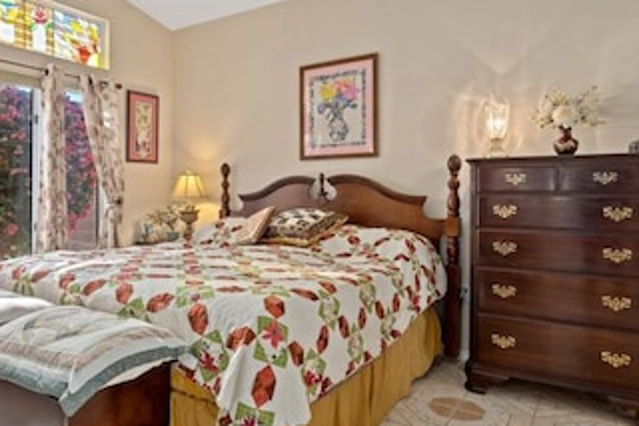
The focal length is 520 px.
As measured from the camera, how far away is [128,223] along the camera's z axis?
459 centimetres

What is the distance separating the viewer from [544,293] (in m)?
3.03

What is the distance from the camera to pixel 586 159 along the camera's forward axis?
2884 millimetres

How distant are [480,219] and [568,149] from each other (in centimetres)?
60

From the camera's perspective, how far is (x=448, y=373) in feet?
11.6

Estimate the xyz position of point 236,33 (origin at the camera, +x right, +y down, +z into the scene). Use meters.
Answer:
(-0.79, -1.65, 4.63)

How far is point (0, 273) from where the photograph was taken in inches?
99.6

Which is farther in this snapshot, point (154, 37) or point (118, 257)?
point (154, 37)

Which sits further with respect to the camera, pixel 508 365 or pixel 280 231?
pixel 280 231

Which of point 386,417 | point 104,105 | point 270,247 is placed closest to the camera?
point 386,417

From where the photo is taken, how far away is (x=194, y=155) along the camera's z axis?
4.89 metres

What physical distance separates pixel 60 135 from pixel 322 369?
2997mm

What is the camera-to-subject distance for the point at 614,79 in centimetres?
332

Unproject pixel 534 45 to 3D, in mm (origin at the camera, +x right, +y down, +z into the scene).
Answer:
(1332, -1081, 3517)

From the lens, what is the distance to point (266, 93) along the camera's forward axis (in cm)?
449

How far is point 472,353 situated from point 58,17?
3962mm

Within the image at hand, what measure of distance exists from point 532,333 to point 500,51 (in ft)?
5.95

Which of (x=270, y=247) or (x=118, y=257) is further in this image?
(x=270, y=247)

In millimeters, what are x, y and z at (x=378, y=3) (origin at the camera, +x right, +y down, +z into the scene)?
(414, -1605, 4006)

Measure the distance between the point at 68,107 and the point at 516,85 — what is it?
11.3 feet

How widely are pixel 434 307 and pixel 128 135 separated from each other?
3.00 m

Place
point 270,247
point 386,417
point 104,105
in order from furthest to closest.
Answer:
point 104,105
point 270,247
point 386,417

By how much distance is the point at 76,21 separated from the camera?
412cm
